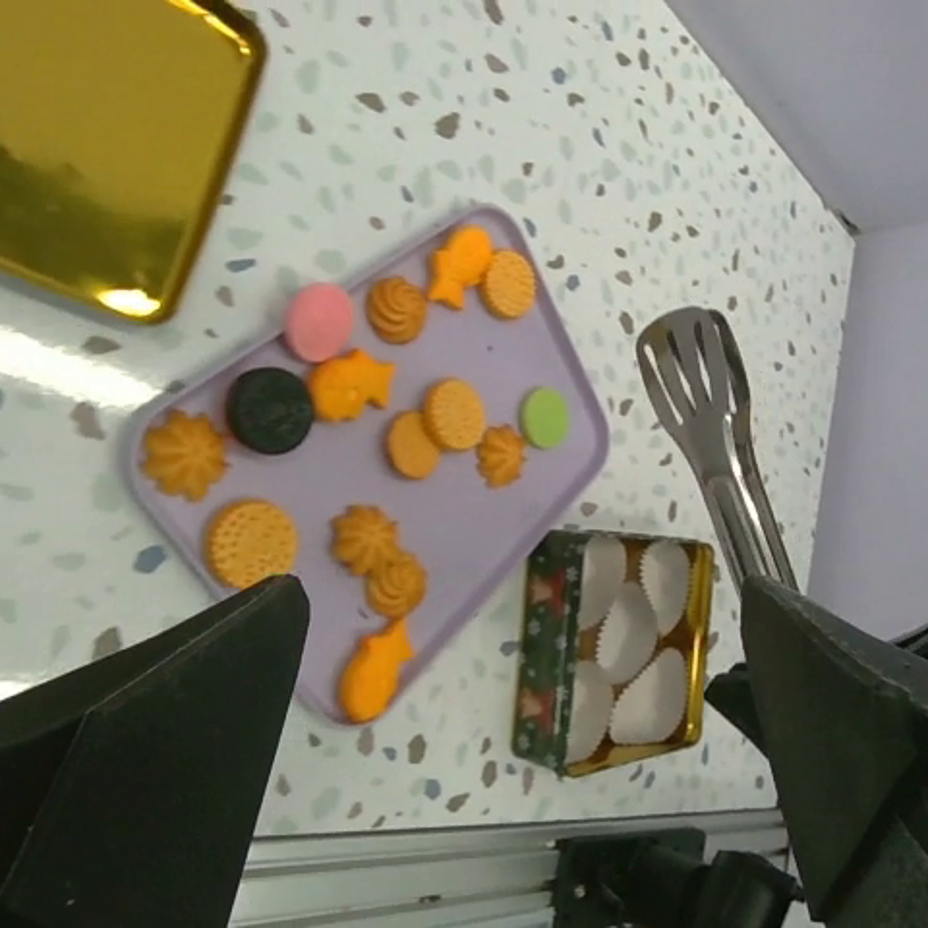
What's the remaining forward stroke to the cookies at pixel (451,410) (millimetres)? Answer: In the pointing direction, the distance still to close between the jaws and the cookies at pixel (451,410) is 268 millimetres.
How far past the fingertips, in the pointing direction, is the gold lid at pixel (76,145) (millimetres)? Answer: The forward distance from the fingertips along the tool axis to the gold lid at pixel (76,145) is 257 millimetres.
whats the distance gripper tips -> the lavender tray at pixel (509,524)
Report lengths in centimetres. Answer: The gap between the jaw tips and the lavender tray at pixel (509,524) is about 38.9 centimetres.
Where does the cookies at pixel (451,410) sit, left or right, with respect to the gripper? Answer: The lateral correction needed for the cookies at pixel (451,410) is to the left.
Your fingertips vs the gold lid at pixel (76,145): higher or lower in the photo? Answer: The fingertips are lower in the photo.
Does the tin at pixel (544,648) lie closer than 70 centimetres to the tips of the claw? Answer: yep
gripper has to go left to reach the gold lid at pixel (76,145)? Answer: yep
